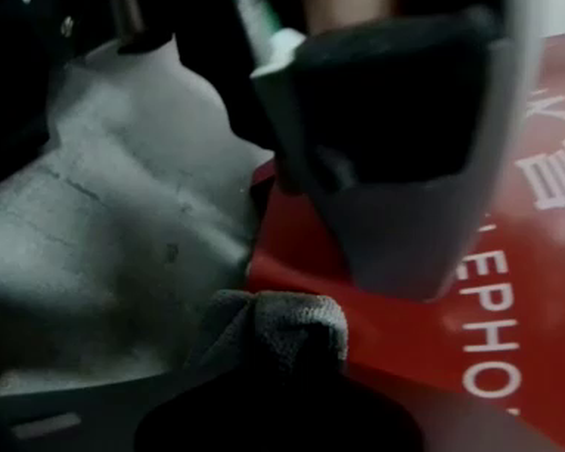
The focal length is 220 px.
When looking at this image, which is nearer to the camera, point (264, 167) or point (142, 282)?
point (142, 282)

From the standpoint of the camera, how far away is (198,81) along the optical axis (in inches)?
9.09

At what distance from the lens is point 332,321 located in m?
0.079

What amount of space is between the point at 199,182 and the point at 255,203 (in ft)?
0.225

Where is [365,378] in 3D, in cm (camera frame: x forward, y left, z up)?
(5.9, -2.6, -4.8)

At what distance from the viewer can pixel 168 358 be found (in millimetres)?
144

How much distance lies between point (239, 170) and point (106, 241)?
0.153 m

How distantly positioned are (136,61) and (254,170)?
0.176 m

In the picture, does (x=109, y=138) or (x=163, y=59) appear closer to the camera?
(x=109, y=138)

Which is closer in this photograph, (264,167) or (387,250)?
(387,250)

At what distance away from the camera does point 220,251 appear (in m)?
0.204

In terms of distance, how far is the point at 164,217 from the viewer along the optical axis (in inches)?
6.85

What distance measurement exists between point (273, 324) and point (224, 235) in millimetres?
142

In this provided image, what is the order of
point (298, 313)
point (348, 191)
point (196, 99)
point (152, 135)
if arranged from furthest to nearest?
1. point (196, 99)
2. point (152, 135)
3. point (298, 313)
4. point (348, 191)

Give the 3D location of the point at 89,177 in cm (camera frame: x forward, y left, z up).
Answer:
(13.6, 14.3, 3.8)

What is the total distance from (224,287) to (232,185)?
106 millimetres

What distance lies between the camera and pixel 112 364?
0.116m

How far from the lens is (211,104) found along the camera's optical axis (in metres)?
0.238

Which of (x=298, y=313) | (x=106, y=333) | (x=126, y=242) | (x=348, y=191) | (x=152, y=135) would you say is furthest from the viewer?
(x=152, y=135)

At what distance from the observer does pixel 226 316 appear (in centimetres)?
11.2

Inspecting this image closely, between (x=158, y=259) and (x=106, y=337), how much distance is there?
0.227 feet

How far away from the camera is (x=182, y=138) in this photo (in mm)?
203

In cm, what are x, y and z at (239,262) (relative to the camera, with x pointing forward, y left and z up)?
(21.6, 4.2, -3.5)
